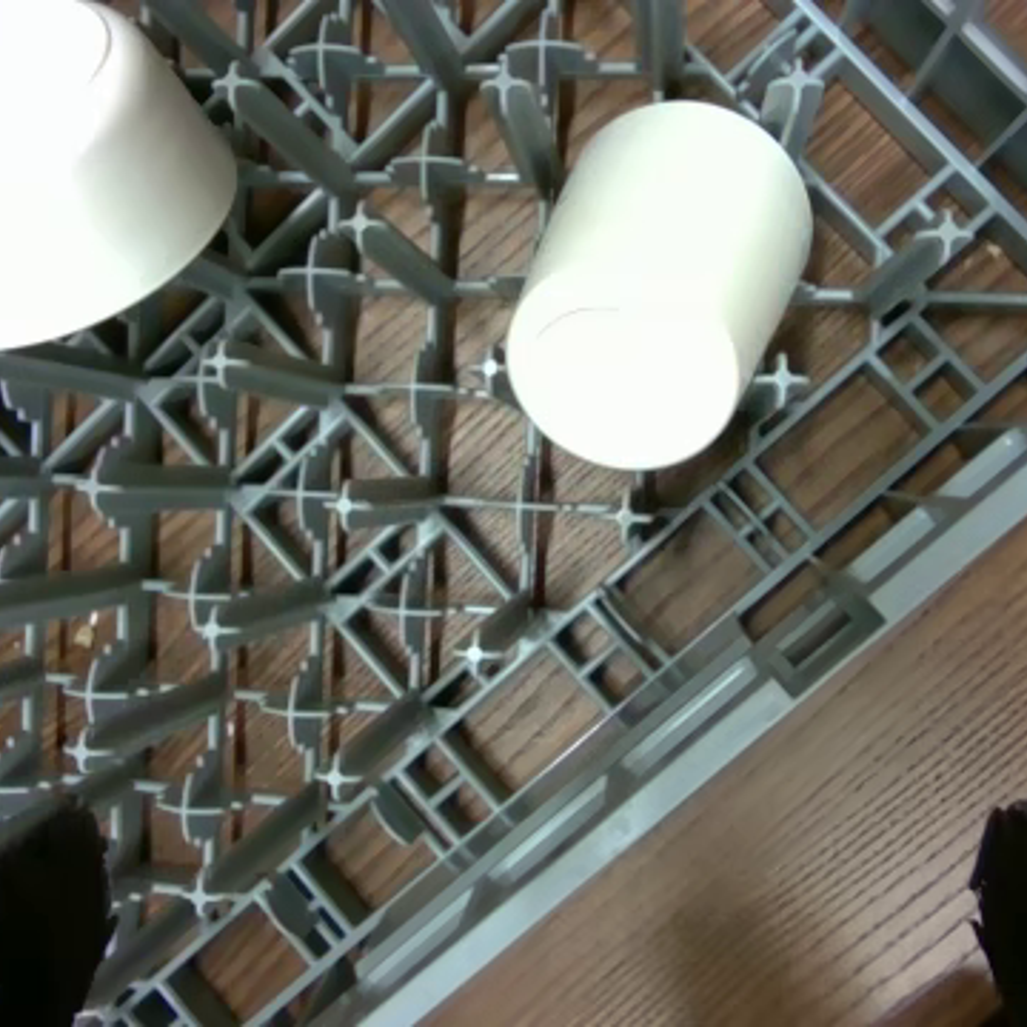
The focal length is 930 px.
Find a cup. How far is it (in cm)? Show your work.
Pixel: (674, 246)
Endpoints: (546, 232), (768, 336)
Size in the image = √((768 − 546)² + (336 − 232)²) = 245 px
Real size ≈ 6.0 cm
Distance = focal length × real size ÷ size in the image = 930 × 6.0 ÷ 245 = 22.8 cm
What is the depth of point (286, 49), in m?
0.329
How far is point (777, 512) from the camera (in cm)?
31.2
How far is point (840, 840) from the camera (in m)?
0.326
